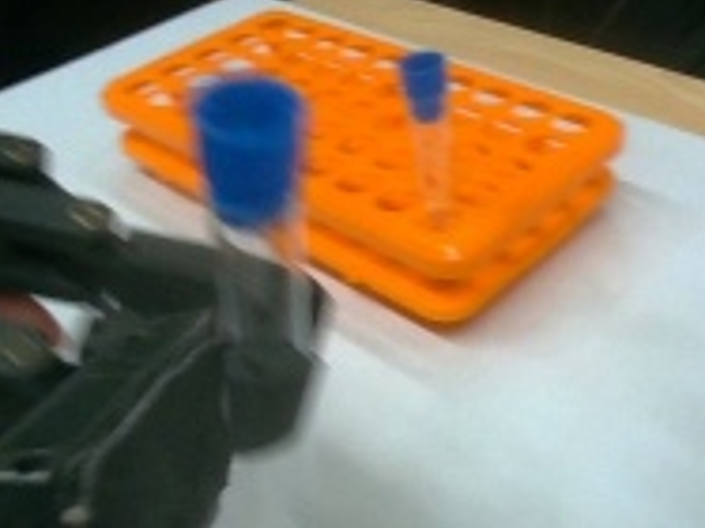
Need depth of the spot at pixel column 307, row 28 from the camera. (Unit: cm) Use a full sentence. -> Measured from the camera, the spot at pixel column 307, row 28 is 47.5cm away.
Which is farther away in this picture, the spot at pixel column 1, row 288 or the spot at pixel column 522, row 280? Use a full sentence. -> From the camera's viewpoint, the farther of the spot at pixel column 1, row 288 and the spot at pixel column 522, row 280 is the spot at pixel column 522, row 280.
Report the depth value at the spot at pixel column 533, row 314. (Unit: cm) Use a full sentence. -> The distance from the camera to the spot at pixel column 533, row 314 is 33.3cm.
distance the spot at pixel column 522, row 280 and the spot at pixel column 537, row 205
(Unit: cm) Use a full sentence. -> In the real scene, the spot at pixel column 522, row 280 and the spot at pixel column 537, row 205 are separated by 4.3cm, point to point.
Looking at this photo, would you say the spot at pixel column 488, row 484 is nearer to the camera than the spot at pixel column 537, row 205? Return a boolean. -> True
